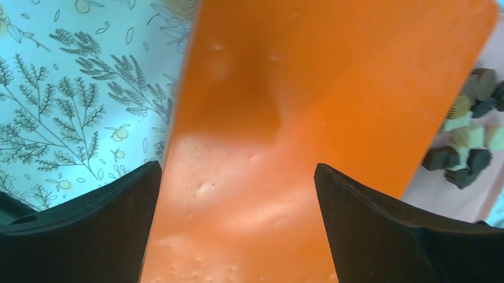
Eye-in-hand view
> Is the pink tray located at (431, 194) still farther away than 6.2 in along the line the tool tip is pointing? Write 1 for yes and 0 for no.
0
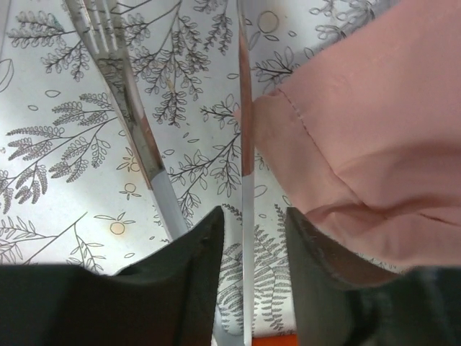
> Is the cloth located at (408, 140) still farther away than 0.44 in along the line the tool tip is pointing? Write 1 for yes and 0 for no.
1
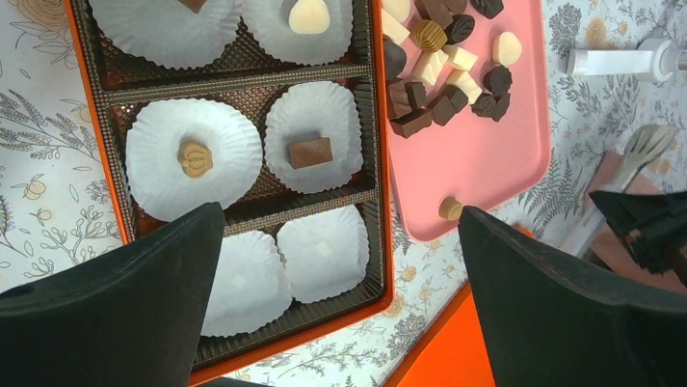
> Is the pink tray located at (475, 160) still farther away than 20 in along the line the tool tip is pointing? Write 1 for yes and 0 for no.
0
